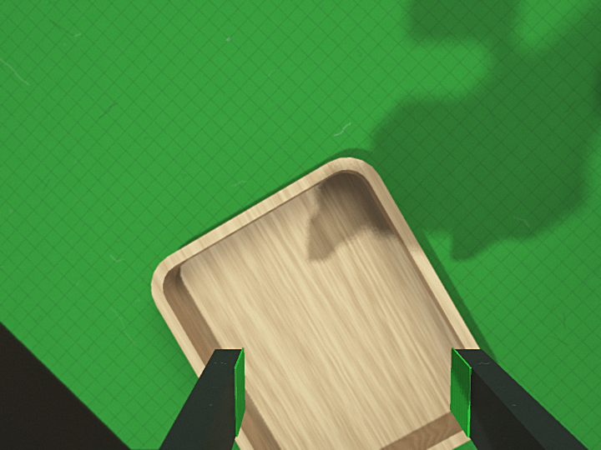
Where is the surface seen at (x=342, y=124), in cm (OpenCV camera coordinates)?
(2.7, -6.4, 29.3)

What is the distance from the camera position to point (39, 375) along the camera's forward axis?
2.680 feet

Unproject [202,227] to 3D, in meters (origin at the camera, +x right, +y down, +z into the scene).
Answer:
(-0.064, 0.001, 0.300)

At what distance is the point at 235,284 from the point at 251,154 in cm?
8.5

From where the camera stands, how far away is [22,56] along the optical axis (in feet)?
0.987

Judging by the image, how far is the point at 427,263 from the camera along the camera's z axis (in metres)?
0.267

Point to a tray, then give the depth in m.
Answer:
(322, 317), 0.295 m

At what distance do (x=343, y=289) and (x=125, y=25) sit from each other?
22.2cm

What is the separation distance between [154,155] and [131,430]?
0.185 meters

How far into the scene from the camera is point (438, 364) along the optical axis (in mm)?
293

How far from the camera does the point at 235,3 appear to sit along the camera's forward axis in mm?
293

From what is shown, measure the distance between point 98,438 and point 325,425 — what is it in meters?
0.677

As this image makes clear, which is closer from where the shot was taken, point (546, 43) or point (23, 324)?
point (546, 43)

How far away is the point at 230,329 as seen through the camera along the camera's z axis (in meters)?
0.298

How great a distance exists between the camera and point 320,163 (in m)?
0.294

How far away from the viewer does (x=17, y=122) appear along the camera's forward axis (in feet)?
0.994
